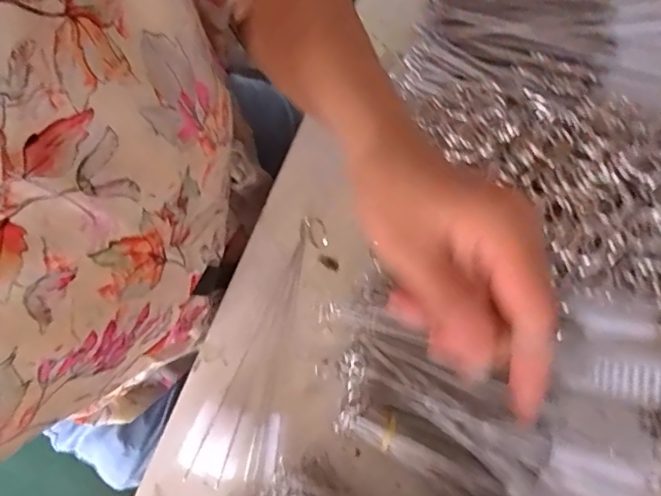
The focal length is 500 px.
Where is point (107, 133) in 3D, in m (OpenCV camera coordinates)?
(-0.100, -0.051, 0.220)

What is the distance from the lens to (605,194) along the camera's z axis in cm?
37.3

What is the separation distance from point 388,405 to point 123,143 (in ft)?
0.811

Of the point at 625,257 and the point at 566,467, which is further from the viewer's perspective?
the point at 625,257

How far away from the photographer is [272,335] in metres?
0.390

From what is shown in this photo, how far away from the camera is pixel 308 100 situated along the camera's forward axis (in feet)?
0.987

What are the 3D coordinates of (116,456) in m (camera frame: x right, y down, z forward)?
(-0.178, 0.173, 0.406)

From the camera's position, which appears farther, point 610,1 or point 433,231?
point 610,1

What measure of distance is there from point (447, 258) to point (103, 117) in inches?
6.30

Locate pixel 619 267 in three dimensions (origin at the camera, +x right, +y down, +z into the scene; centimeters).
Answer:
(21.2, 1.4, 37.5)

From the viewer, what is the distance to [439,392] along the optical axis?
35.3 centimetres

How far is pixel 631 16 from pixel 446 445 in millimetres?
367

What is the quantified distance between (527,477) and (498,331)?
178mm

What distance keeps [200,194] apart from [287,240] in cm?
13.2

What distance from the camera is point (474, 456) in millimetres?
338

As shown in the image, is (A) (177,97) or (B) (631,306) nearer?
(A) (177,97)

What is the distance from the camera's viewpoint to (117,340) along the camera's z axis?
0.258 m

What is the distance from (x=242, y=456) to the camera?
36.7cm

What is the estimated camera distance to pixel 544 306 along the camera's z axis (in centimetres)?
19.0

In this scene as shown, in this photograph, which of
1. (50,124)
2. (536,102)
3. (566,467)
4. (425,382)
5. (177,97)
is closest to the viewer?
(50,124)

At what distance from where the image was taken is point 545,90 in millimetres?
400

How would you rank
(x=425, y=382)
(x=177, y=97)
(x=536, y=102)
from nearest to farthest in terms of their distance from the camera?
(x=177, y=97) → (x=425, y=382) → (x=536, y=102)

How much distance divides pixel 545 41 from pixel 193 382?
1.277 feet
